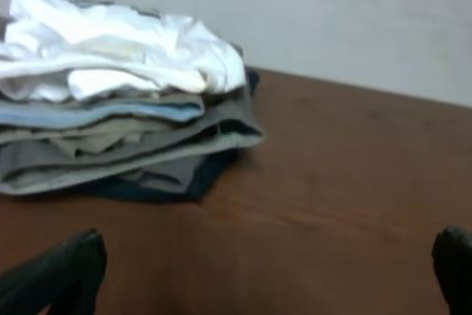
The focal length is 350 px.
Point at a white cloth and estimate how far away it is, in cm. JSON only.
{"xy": [77, 53], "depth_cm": 28.3}
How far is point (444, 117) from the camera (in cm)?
59.0
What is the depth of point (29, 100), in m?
0.265
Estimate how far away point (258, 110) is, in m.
0.491
